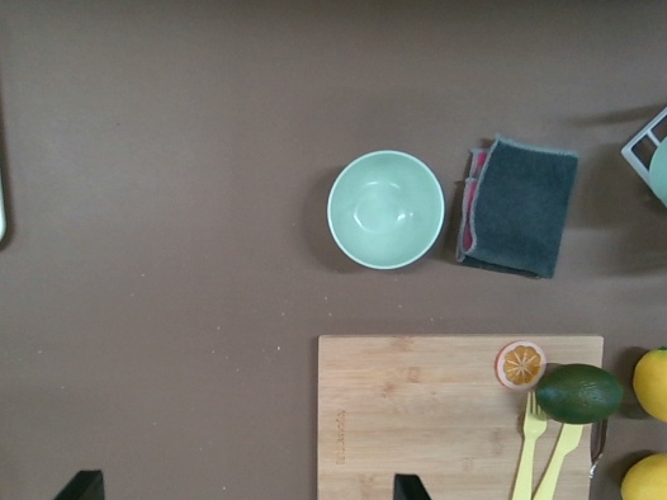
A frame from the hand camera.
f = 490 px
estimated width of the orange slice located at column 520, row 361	0.056 m
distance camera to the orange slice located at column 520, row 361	0.563 m
